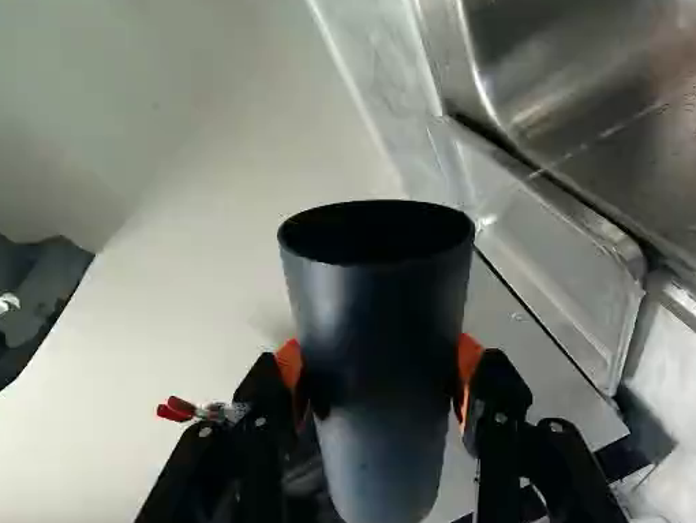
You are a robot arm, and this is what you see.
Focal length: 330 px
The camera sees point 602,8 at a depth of 26.7 centimeters.
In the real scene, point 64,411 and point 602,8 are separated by 104.7 centimeters, point to point.
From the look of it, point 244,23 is 37.9 centimeters from the camera.
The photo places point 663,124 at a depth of 23.0 centimeters.
